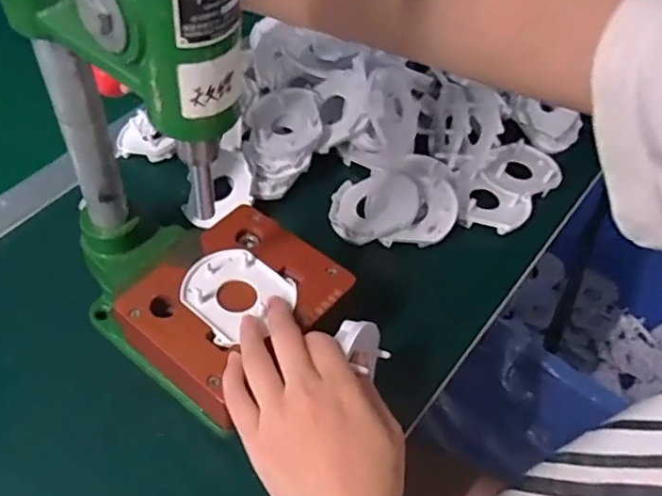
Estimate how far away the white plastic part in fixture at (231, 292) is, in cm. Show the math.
Opposite edges: (217, 345), (292, 279)
Actual size ≈ 6.2 cm
Apparent size = √((292 − 217)² + (345 − 279)²) = 100 px
Focal length ≈ 570 px
Depth = focal length × actual size ÷ apparent size = 570 × 6.2 ÷ 100 = 35.3 cm
